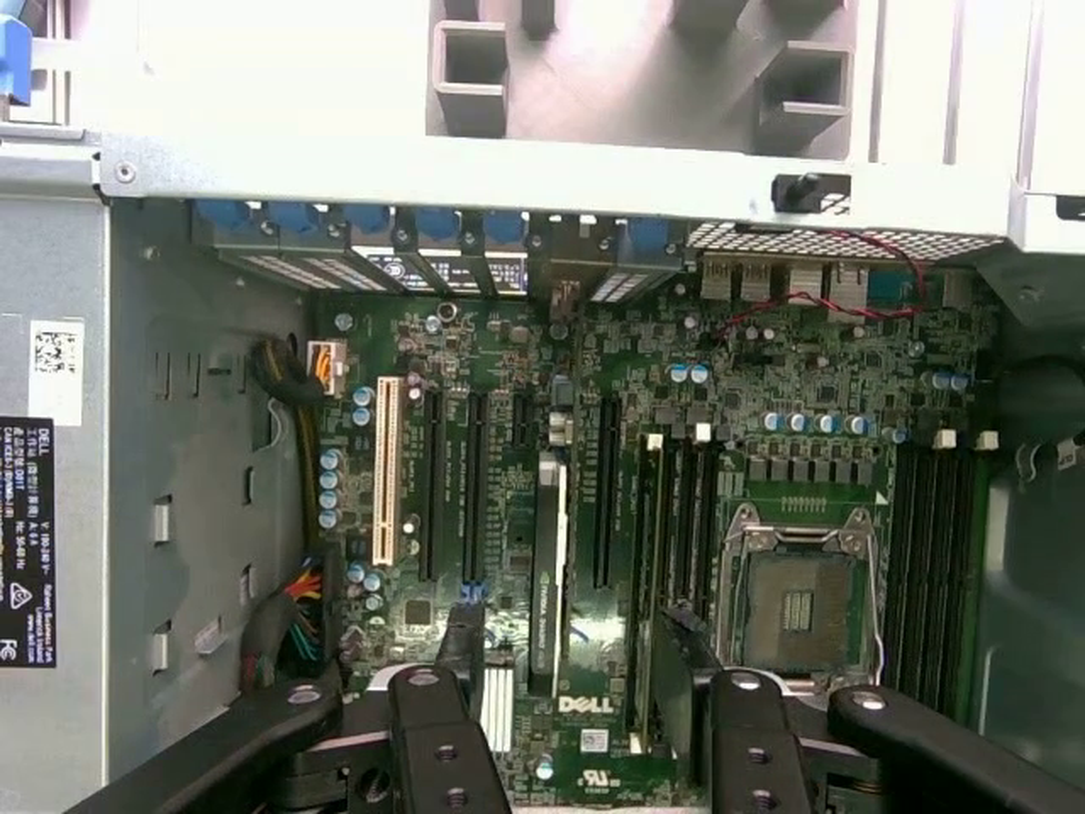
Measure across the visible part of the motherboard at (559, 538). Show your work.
Physical span ≈ 26.6 cm
Endpoints: (342, 551), (898, 518)
Span in the image = √((898 - 342)² + (551 - 518)²) = 557 px
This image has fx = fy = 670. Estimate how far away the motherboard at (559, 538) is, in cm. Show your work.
Distance = focal length × physical span / span in the image = 670 × 26.6 / 557 = 32.0 cm
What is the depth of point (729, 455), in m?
0.32
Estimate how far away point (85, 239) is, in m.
0.16
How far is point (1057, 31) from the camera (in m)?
0.33
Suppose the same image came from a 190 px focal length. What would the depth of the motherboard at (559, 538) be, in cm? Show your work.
Distance = focal length × physical span / span in the image = 190 × 26.6 / 557 = 9.1 cm
